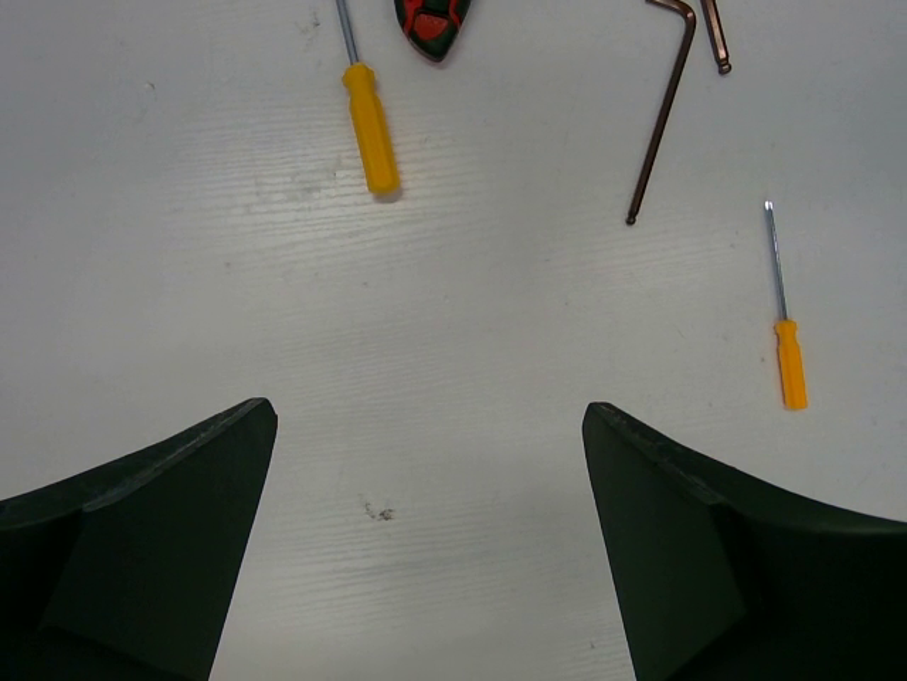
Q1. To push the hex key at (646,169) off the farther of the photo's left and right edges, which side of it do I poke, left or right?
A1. Right

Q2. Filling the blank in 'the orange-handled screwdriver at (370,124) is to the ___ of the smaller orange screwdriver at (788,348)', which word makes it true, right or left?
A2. Left

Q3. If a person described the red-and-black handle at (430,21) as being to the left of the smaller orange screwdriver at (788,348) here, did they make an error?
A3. No

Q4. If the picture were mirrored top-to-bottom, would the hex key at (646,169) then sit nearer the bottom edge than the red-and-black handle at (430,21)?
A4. No

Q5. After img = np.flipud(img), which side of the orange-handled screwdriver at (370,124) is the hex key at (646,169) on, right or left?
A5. Right

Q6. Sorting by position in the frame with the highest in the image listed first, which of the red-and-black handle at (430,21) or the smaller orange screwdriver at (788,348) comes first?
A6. The red-and-black handle

